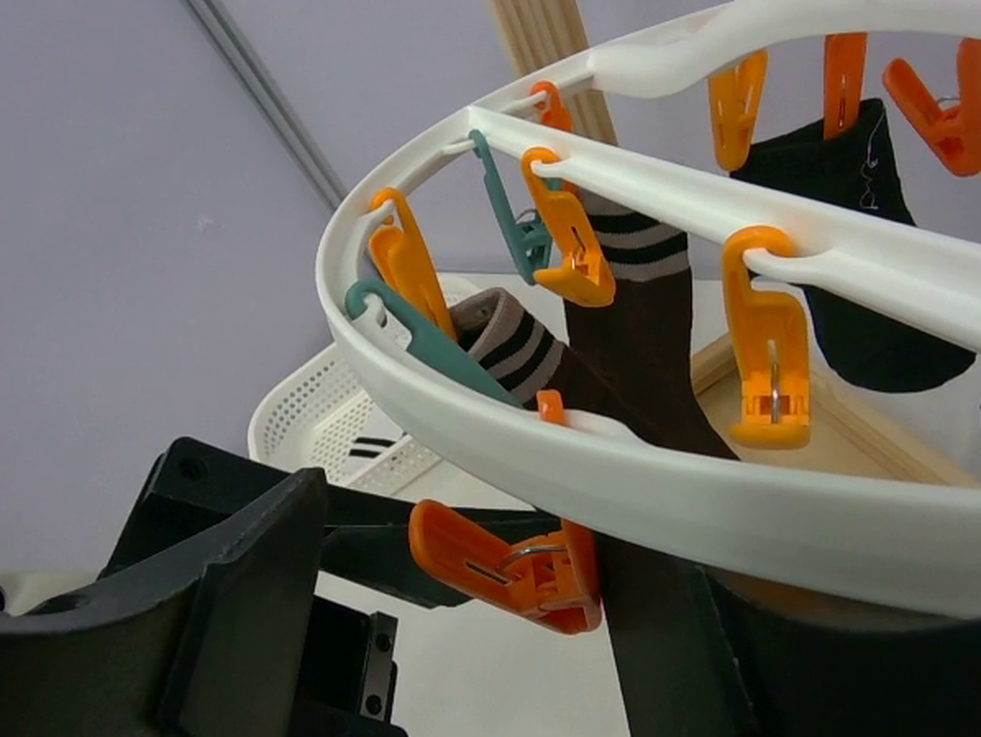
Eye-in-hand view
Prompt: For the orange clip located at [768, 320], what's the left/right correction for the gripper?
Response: right: 70 millimeters

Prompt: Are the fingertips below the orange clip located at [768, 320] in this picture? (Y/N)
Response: Y

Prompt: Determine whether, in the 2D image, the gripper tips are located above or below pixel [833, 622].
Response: above

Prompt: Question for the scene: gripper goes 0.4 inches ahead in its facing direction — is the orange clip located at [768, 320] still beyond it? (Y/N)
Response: Y

